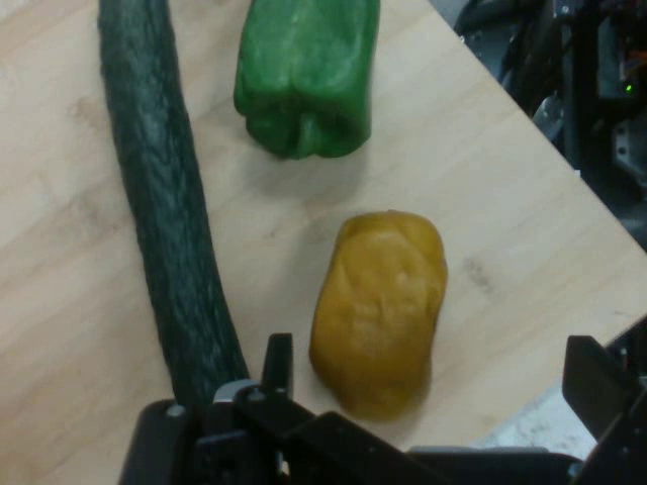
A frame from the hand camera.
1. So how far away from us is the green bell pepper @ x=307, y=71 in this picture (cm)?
Close to 27.8 cm.
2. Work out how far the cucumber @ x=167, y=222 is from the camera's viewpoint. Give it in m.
Depth: 0.289 m.
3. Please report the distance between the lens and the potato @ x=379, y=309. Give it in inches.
It's 10.3 in away.
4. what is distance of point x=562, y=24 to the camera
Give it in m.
I'd say 0.678 m.
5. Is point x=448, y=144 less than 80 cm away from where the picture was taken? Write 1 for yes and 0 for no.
1
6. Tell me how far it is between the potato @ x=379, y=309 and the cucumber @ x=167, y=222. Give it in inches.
Approximately 4.3 in.
